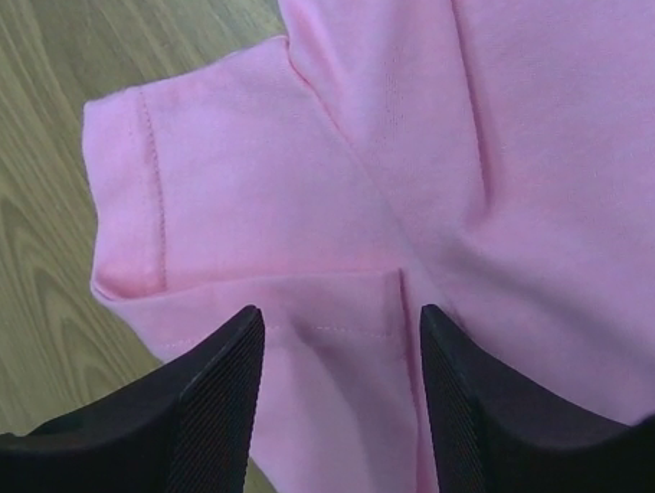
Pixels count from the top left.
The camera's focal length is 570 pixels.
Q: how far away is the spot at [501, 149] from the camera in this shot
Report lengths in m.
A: 0.134 m
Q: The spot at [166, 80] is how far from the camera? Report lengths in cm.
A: 17.3 cm
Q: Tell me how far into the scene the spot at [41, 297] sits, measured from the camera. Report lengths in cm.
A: 21.8 cm
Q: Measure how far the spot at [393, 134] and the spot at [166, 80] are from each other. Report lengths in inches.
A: 3.0 in
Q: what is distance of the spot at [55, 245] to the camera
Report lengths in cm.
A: 21.0 cm
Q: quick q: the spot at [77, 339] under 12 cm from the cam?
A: no
